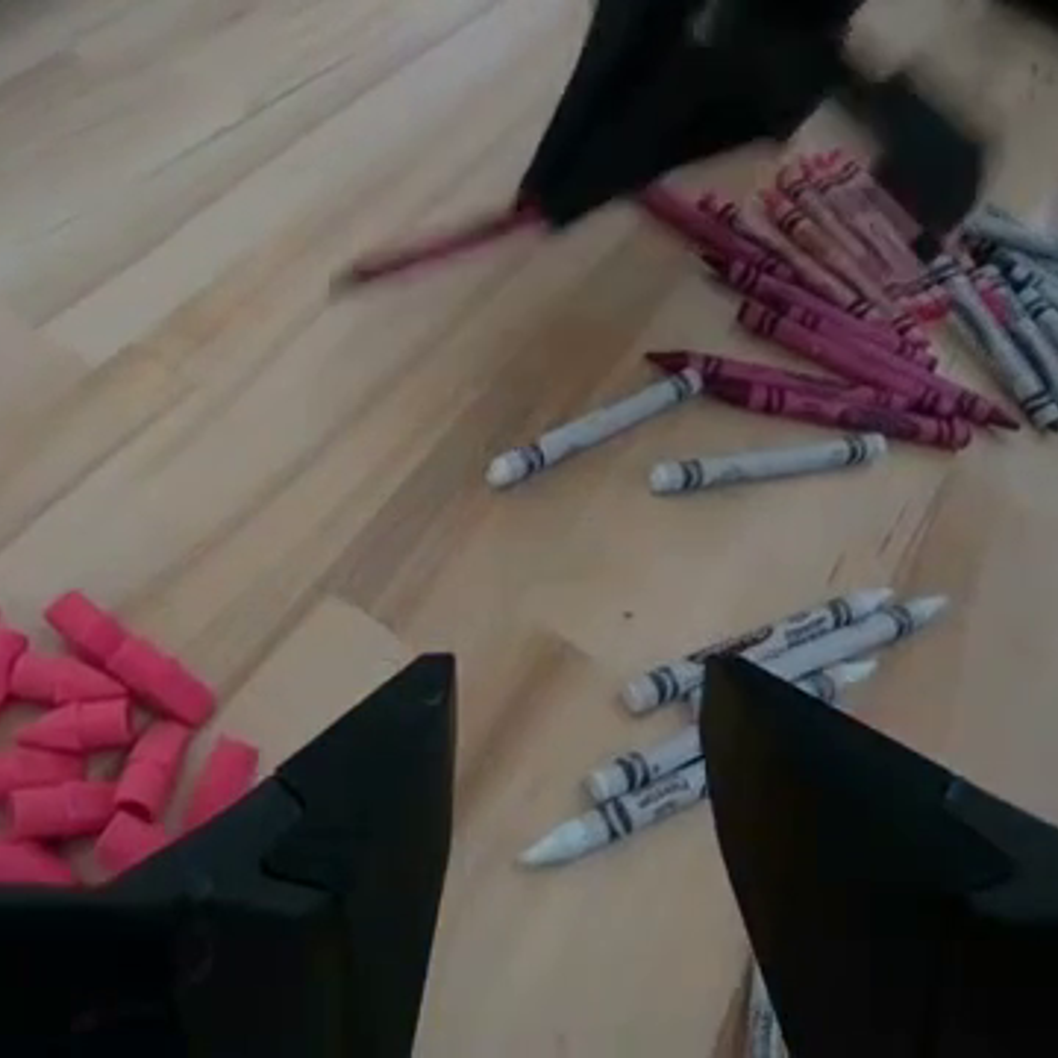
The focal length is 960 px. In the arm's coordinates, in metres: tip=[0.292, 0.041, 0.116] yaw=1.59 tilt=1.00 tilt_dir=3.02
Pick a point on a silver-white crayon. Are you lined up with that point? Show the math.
Silver-white crayon: at (595, 427)
Going straight down, the gripper lands at: (428, 952)
Offset right in the image: about 0.043 m
Offset up in the image: about 0.148 m
Image right, in the arm's axes = (cos(yaw), sin(yaw)) = (cos(1.59), sin(1.59)) = (-0.019, 1.000)
Image up, in the arm's axes = (-sin(yaw), cos(yaw)) = (-1.000, -0.019)
Move = offset right * image right + offset up * image up = 0.043 * (-0.019, 1.000) + 0.148 * (-1.000, -0.019) = (-0.149, 0.040) m
New position = tip + move = (0.292, 0.041) + (-0.149, 0.040) = (0.143, 0.081) m
Length of the move = sqrt((-0.149)^2 + 0.040^2) = 0.154 m
Lined up (within 0.02 m)? 0.154 >= 0.02, so no
